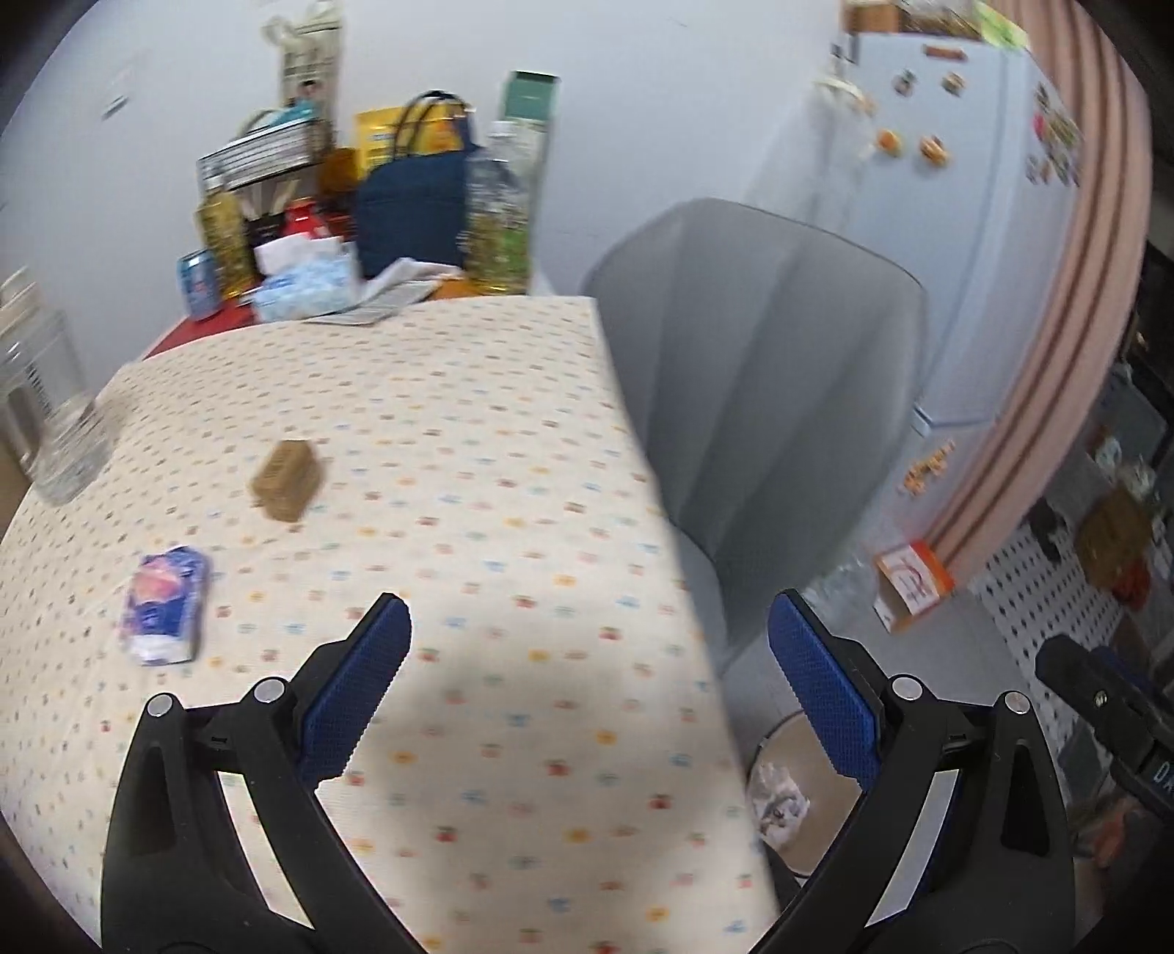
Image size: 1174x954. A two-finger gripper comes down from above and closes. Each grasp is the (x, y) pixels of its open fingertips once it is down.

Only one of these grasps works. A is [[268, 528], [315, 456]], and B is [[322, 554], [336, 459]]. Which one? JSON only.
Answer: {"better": "A", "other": "slips"}

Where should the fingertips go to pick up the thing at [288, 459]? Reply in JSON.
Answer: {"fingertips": [[286, 526], [324, 460]]}

